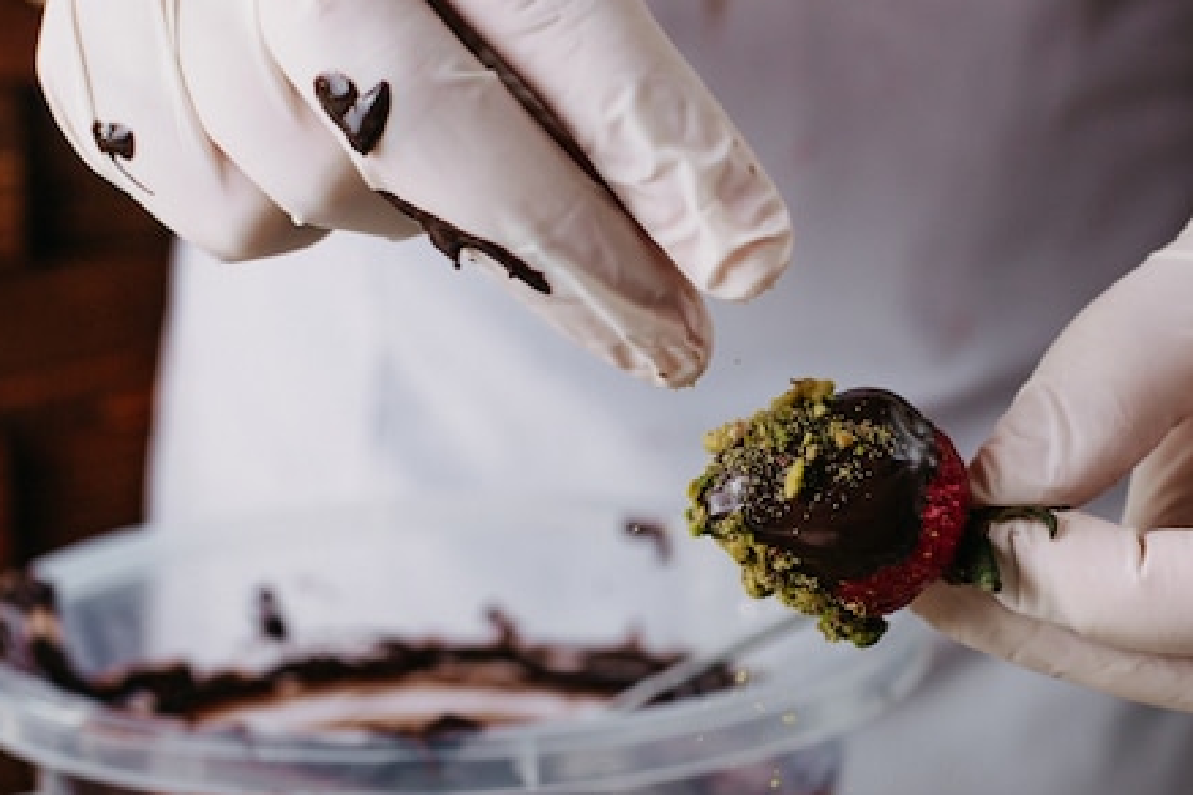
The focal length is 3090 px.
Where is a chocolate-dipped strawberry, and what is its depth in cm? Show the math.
Pixel: (840, 505)
Edge pixels: (709, 464), (990, 554)
Size in pixels = sqrt((990 - 709)^2 + (554 - 464)^2) = 295 px
True size: about 4.5 cm
Depth = focal length * true size / size in pixels = 3090 * 4.5 / 295 = 47.1 cm
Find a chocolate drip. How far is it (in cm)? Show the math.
Pixel: (464, 240)
Edge pixels: (379, 191), (551, 289)
Size in pixels = sqrt((551 - 379)^2 + (289 - 191)^2) = 198 px
True size: about 3.1 cm
Depth = focal length * true size / size in pixels = 3090 * 3.1 / 198 = 48.4 cm
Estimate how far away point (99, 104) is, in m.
0.530
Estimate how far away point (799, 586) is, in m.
0.475
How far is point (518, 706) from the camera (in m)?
0.698
